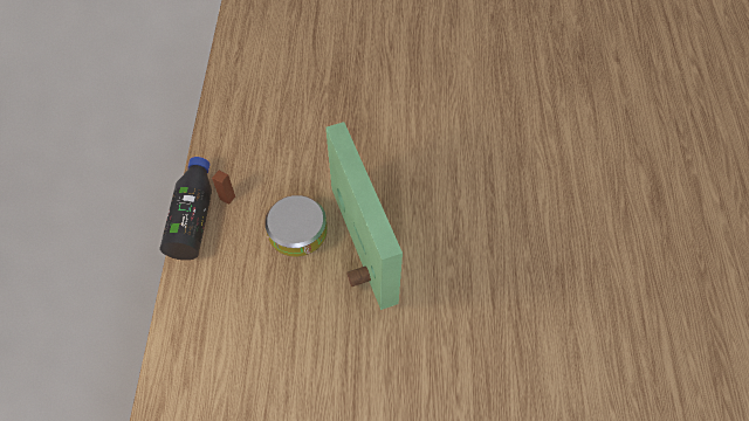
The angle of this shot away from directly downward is 31°.
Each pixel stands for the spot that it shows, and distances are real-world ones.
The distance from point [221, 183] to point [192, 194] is 4.3 centimeters.
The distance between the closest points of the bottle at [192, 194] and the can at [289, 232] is 8.4 centimeters.
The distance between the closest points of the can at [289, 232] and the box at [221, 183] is 6.8 centimeters.
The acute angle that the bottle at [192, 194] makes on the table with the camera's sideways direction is 87°.
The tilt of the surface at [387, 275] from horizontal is 90°.
